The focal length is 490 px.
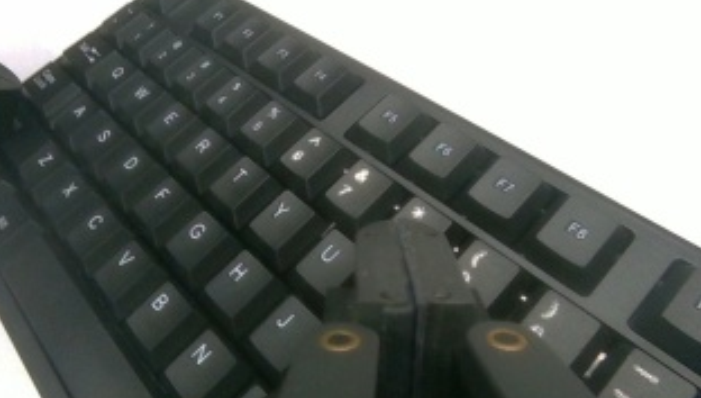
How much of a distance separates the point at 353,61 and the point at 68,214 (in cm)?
9.8

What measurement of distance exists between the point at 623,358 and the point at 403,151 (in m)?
0.071

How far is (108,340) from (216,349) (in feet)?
0.101

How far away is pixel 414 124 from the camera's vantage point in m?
0.134

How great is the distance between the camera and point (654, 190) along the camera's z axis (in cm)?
13.4

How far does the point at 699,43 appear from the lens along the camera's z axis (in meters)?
0.159

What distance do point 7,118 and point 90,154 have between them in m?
0.041

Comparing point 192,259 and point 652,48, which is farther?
point 652,48

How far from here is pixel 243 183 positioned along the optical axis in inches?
5.31

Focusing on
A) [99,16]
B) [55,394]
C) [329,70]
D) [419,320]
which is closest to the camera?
[419,320]

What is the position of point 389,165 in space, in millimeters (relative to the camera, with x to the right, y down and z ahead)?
(11, -9, 133)

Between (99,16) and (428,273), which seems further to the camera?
(99,16)

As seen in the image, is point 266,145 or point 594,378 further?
point 266,145

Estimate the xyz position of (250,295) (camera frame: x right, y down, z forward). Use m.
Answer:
(-0.024, 0.023, 0.116)

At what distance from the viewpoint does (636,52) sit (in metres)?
0.162

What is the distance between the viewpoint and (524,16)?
182 millimetres

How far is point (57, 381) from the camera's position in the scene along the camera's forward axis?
12.1cm

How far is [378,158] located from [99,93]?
10.8 cm

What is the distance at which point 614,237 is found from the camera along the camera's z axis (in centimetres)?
10.5

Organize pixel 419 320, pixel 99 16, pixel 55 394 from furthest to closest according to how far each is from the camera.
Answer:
pixel 99 16 > pixel 55 394 > pixel 419 320

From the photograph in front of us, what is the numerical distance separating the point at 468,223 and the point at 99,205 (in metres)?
0.106

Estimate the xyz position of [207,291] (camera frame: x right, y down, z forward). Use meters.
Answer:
(-0.035, 0.023, 0.119)

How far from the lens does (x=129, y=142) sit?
0.156 m
